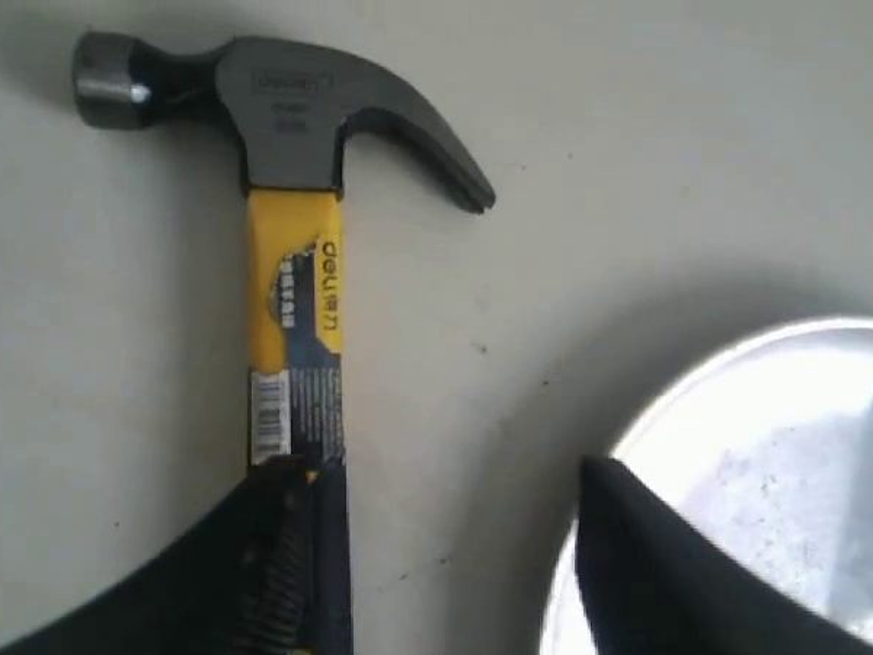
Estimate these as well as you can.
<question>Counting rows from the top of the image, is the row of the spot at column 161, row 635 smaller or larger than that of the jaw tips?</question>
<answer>Larger.</answer>
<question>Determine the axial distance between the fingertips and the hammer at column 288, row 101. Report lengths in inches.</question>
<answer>3.5in.</answer>
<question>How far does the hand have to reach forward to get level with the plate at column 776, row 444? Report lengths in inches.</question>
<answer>3.6in.</answer>
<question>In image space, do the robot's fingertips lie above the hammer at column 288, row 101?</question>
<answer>No.</answer>
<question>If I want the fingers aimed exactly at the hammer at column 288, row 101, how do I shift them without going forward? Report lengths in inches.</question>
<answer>1.6in to the left, 2.3in up.</answer>
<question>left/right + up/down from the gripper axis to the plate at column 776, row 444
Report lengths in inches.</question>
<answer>3.9in to the right, 1.7in down.</answer>
